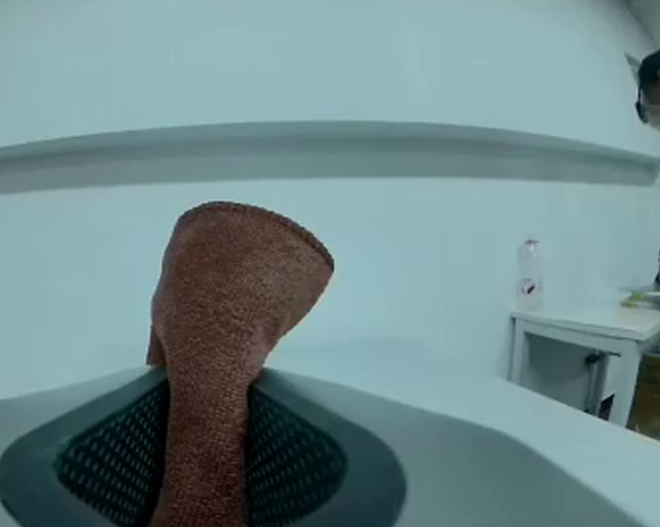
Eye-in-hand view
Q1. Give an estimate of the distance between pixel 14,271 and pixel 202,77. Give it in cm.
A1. 104.1 cm.

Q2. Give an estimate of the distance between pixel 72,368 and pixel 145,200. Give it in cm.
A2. 69.8 cm.

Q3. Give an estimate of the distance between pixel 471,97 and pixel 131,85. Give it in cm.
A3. 123.9 cm.

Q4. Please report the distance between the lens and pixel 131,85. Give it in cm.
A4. 71.6 cm.

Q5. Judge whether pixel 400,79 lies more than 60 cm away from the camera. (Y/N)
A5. Y.

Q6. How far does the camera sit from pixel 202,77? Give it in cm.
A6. 78.8 cm.

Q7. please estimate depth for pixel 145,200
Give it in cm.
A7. 87.0 cm.

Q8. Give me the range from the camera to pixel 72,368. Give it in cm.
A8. 79.3 cm.

